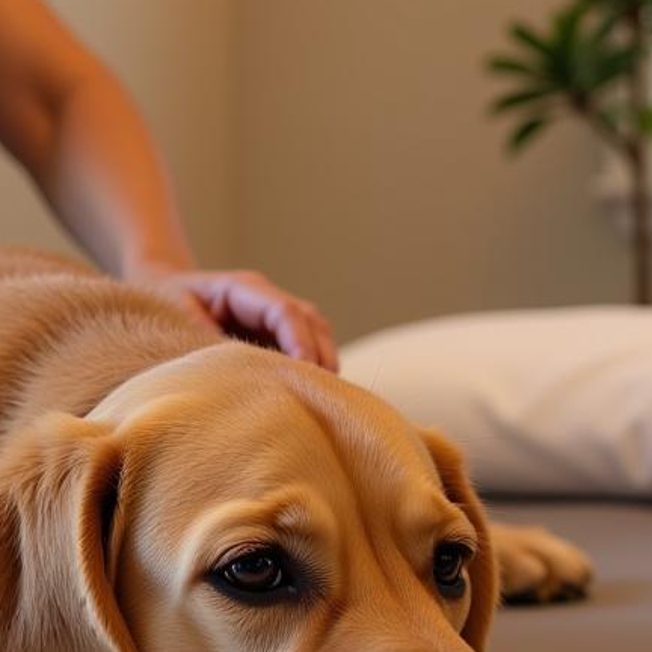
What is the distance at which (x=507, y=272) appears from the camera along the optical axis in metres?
3.31

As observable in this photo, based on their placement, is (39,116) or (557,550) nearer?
(557,550)

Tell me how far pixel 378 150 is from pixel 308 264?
0.26 meters

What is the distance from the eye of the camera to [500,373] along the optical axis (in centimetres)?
218

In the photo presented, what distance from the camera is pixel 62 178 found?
1791 mm

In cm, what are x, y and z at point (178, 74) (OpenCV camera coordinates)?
(-27, -46, 346)

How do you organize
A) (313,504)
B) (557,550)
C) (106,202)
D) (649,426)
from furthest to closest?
(649,426), (106,202), (557,550), (313,504)

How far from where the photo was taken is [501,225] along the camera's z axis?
331cm

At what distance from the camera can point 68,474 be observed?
0.91 meters

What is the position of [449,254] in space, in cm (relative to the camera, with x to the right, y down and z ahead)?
(22, -13, 338)

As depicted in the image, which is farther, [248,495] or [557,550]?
[557,550]

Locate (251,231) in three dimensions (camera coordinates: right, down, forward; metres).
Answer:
(-0.14, -0.18, 3.64)

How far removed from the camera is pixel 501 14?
332 cm

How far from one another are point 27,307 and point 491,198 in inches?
89.8

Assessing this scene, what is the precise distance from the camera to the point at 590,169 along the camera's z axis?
3206 millimetres

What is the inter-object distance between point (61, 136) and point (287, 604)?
989 mm

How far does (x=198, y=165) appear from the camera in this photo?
3534 mm

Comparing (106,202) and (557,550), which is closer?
(557,550)

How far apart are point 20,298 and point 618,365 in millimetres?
1135

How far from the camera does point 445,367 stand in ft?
7.30

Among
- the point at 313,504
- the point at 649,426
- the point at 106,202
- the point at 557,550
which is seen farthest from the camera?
the point at 649,426

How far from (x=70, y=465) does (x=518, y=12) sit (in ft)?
8.24

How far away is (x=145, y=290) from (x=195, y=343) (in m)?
0.12
